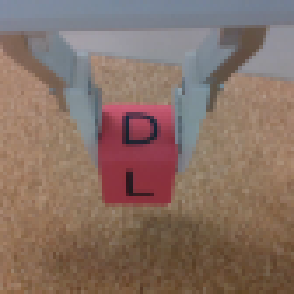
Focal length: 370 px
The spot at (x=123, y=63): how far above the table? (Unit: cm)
0.0 centimeters

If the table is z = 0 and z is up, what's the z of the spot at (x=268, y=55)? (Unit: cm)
1.8 centimeters

